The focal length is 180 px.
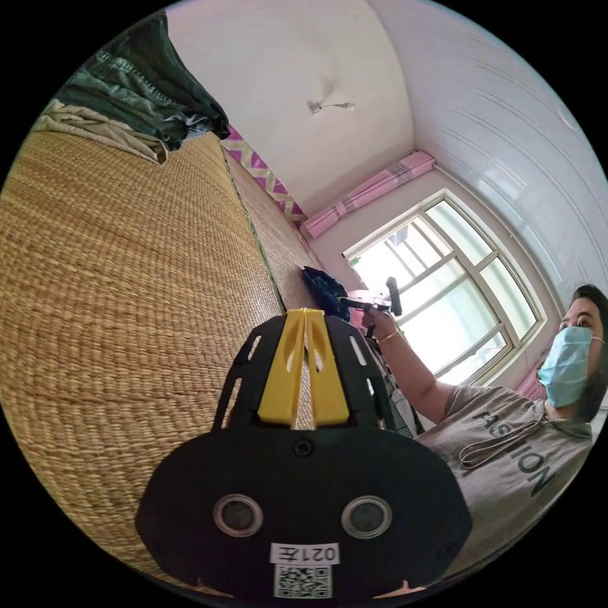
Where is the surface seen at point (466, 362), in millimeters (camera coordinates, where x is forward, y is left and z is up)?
(1685, -2039, -714)

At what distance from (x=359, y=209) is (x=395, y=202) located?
0.587 metres

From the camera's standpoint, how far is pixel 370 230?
2488mm

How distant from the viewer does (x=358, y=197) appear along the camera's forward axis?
2.483m

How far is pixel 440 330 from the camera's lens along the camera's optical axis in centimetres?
195.7

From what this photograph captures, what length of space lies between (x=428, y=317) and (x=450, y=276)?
2.186 ft

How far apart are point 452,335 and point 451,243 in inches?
50.94

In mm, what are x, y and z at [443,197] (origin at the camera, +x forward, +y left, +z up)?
(2181, -2260, 1755)

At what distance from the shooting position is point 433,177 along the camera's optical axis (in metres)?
2.175

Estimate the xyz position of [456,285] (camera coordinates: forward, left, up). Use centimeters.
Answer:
(195.7, -205.0, 27.0)

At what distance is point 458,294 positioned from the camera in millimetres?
1928

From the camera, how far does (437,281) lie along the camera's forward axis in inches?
82.54

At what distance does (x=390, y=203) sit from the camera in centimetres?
243.2

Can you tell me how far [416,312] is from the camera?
2153 mm

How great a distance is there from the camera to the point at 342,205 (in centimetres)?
258.6
